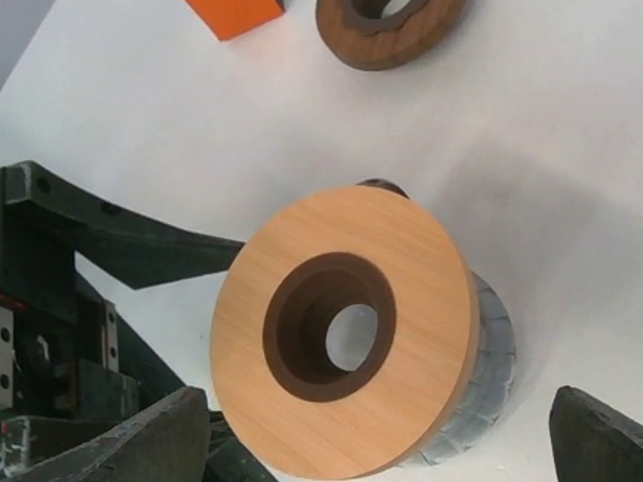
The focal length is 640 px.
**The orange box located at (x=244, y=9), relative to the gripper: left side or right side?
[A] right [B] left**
[B] left

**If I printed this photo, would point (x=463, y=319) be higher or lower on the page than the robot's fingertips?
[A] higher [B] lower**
[A] higher

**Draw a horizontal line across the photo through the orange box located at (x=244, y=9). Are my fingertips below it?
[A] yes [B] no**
[A] yes

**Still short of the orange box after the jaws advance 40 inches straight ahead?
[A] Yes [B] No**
[B] No

